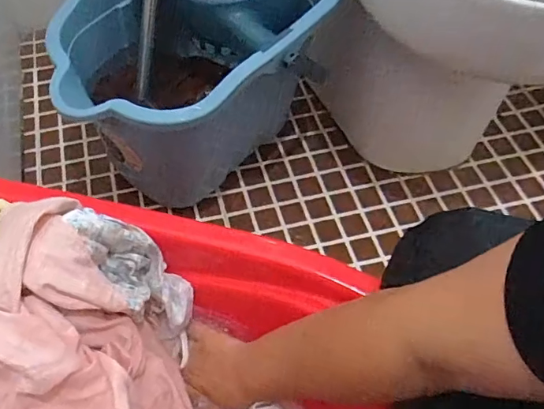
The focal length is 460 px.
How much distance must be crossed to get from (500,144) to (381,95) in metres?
0.22

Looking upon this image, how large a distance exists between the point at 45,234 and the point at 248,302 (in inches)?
9.15

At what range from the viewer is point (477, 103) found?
0.88 meters

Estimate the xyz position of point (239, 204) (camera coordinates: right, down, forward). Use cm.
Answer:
(-5.9, -0.1, 77.7)

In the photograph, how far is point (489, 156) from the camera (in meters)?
0.89

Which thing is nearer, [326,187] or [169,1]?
[169,1]

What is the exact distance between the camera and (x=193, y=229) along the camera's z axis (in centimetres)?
50.5

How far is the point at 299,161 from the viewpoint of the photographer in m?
0.84

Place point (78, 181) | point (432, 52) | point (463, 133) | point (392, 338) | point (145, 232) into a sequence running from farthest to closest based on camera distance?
point (463, 133)
point (78, 181)
point (432, 52)
point (145, 232)
point (392, 338)

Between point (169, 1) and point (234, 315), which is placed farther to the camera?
point (169, 1)

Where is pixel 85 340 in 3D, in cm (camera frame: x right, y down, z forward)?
(-17.7, 12.9, 41.7)

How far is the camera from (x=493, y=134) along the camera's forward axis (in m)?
0.91

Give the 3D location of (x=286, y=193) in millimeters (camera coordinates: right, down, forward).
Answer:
(19, -20, 802)

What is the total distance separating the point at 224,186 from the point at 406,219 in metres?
0.30

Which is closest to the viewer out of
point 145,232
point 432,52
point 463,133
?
point 145,232

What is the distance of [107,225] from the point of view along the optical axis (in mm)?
422

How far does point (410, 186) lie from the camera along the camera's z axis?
83.1 centimetres

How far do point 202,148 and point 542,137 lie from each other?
0.62 m

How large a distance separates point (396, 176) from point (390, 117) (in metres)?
0.14

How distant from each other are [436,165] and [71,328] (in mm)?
756

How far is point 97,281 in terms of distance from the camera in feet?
1.34

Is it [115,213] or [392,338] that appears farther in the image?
[115,213]

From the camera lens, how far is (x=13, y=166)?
2.419ft
